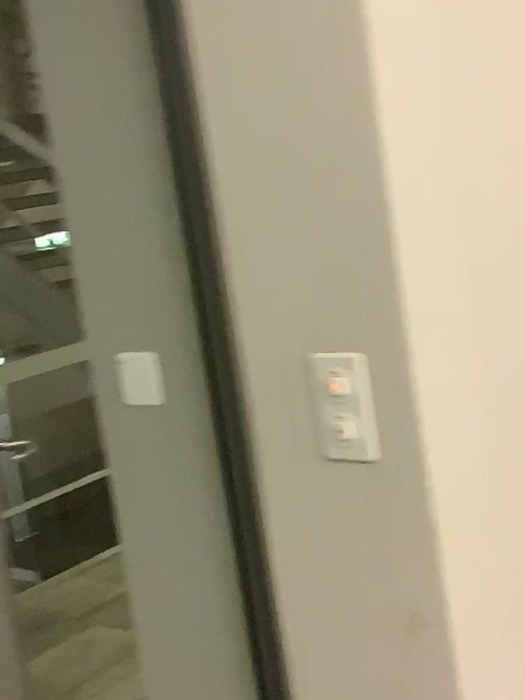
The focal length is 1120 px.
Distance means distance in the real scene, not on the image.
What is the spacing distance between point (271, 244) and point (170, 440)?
39 cm

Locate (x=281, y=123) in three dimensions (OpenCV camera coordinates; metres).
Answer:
(0.02, -0.29, 1.43)

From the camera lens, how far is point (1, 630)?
1259mm

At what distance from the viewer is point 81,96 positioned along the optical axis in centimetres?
168

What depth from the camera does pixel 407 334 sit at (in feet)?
4.45

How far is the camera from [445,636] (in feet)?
4.66

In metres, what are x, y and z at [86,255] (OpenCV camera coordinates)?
(-0.27, -0.15, 1.72)

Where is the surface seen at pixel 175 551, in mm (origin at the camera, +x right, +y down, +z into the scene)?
(-135, 313, 1759)

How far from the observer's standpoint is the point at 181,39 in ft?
4.97

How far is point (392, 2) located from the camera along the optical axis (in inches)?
51.1

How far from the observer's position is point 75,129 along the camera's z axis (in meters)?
1.70

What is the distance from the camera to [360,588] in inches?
59.9

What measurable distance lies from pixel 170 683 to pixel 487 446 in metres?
0.72

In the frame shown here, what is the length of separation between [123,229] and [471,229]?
544 millimetres

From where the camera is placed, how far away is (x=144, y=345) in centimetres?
170
